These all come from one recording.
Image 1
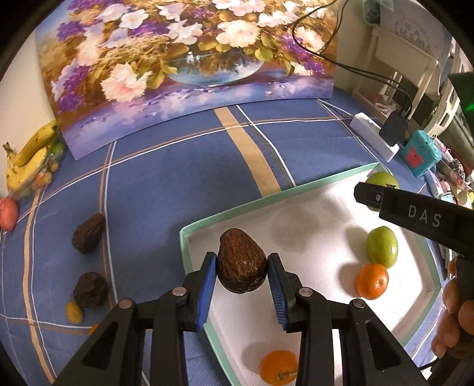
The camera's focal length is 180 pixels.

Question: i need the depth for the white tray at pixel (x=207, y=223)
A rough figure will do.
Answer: 17 cm

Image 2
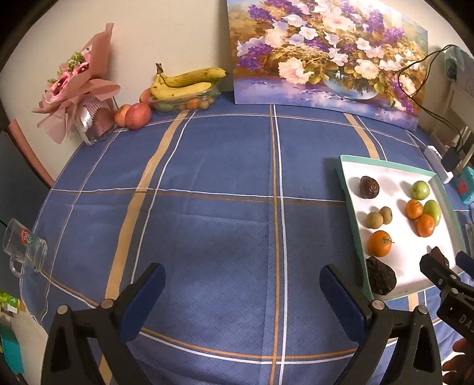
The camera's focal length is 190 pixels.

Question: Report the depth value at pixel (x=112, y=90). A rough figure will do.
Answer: 32 cm

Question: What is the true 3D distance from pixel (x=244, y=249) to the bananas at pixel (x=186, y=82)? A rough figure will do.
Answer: 44 cm

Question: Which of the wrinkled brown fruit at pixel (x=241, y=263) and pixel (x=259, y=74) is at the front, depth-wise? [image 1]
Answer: The wrinkled brown fruit at pixel (x=241, y=263)

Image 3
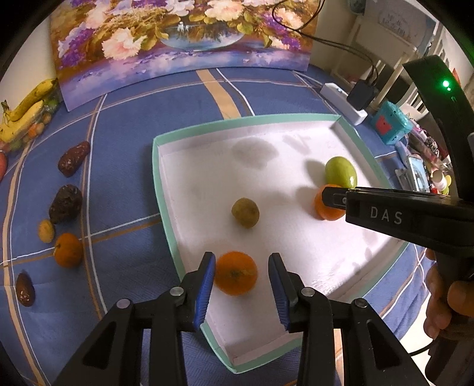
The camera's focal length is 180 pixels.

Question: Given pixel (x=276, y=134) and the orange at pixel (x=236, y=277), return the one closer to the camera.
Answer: The orange at pixel (x=236, y=277)

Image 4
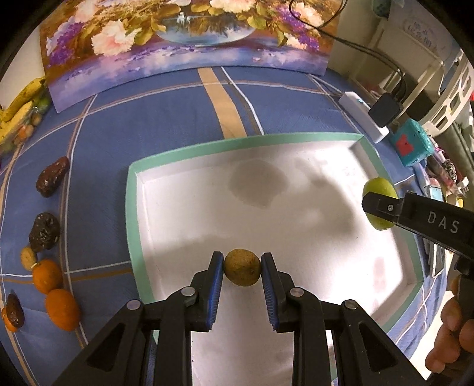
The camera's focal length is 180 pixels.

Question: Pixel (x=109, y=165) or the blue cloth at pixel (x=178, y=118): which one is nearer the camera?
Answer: Pixel (x=109, y=165)

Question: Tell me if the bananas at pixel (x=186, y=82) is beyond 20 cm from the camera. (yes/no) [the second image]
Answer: Yes

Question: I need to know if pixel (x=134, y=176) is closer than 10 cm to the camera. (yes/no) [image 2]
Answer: No

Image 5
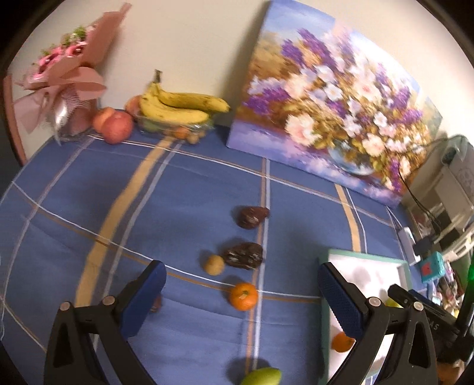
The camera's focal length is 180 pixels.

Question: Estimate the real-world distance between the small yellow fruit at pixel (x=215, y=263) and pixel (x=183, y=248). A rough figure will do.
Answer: 5 cm

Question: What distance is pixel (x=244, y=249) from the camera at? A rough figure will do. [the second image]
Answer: 22 cm

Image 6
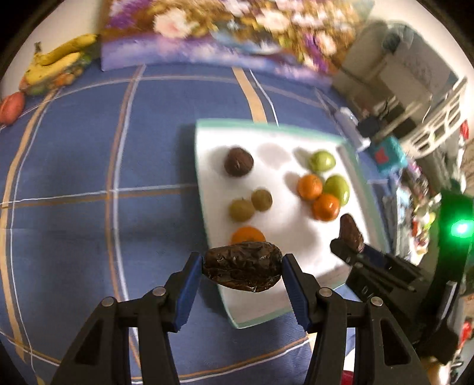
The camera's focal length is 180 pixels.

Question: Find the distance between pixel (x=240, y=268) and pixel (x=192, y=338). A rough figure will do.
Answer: 11 cm

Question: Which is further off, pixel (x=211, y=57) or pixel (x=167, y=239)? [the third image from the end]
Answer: Pixel (x=211, y=57)

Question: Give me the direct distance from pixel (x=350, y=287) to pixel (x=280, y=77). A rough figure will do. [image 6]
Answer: 46 cm

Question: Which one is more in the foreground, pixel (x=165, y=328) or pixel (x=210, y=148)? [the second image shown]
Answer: Pixel (x=165, y=328)

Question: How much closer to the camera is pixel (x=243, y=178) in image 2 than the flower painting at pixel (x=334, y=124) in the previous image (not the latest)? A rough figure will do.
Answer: 5 cm

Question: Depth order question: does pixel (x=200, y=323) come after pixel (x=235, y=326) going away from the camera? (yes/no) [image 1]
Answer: No

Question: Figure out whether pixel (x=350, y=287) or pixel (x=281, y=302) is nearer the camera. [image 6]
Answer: Pixel (x=350, y=287)

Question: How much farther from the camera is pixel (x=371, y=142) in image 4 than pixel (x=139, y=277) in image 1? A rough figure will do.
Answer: 10 cm

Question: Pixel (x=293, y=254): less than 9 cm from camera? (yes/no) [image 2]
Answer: No

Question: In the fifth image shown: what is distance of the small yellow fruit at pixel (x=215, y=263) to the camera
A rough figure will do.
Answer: 22 cm

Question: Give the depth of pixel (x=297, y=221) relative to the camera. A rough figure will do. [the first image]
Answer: 20 cm

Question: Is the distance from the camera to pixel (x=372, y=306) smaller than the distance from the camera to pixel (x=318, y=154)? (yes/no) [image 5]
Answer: Yes

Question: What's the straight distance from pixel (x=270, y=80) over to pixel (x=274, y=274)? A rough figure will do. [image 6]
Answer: 41 cm

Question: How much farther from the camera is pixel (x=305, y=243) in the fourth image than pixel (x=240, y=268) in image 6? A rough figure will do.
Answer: 5 cm

